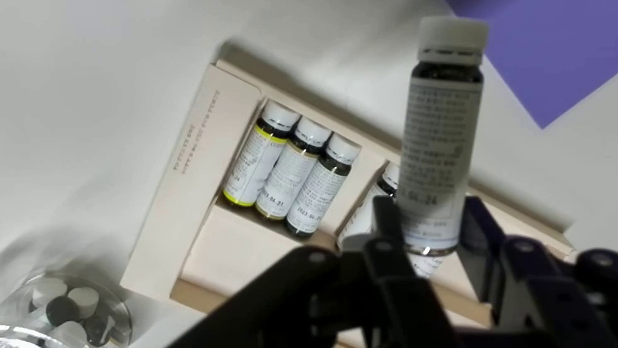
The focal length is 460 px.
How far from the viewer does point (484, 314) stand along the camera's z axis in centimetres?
36.1

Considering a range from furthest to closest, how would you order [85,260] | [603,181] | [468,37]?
[85,260] > [603,181] > [468,37]

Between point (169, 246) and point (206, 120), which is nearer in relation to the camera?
point (206, 120)

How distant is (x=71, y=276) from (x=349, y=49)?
10.86 inches

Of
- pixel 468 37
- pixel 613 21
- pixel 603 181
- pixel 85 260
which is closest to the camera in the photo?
pixel 468 37

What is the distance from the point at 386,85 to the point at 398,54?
2.2 cm

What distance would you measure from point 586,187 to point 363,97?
184 mm

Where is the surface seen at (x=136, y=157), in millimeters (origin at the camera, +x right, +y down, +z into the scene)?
(-121, -12, 337)

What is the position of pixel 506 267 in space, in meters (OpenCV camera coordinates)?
(0.052, 0.025, 0.117)

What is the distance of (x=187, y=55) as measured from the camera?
0.31 m

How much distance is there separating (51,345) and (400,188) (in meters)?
0.28

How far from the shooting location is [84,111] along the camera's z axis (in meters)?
0.33

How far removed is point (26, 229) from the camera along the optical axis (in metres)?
0.36

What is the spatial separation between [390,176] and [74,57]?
220 millimetres

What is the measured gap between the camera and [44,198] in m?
0.35

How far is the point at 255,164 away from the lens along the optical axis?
1.008 feet

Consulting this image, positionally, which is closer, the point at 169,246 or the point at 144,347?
the point at 169,246

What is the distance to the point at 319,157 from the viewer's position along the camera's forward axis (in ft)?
1.02

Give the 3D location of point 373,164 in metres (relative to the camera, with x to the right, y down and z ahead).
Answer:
(0.045, -0.006, 0.319)

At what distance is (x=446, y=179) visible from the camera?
15.0 centimetres

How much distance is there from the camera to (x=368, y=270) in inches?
4.55

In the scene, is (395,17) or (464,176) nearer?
(464,176)

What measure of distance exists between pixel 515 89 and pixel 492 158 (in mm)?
51
